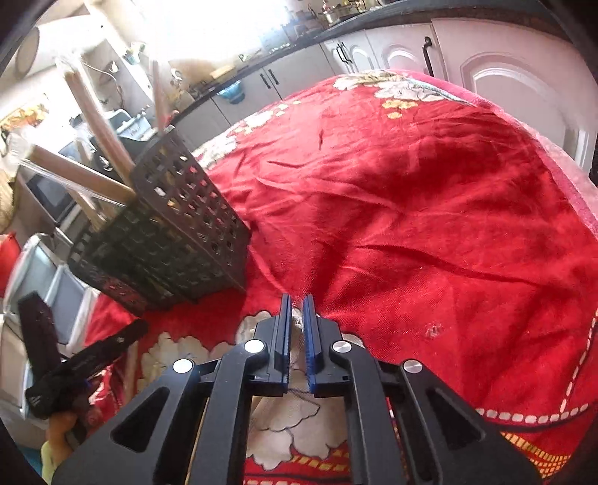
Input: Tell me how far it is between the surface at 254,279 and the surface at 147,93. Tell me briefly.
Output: Straight-line distance, the surface at 254,279 to the surface at 147,93: 83.3in.
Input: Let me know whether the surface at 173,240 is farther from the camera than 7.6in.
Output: no
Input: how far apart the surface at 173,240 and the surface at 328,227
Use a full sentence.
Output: The 3D distance between the surface at 173,240 and the surface at 328,227 comes to 4.1in.
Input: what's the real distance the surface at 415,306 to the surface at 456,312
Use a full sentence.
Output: The surface at 415,306 and the surface at 456,312 are 0.9in apart.
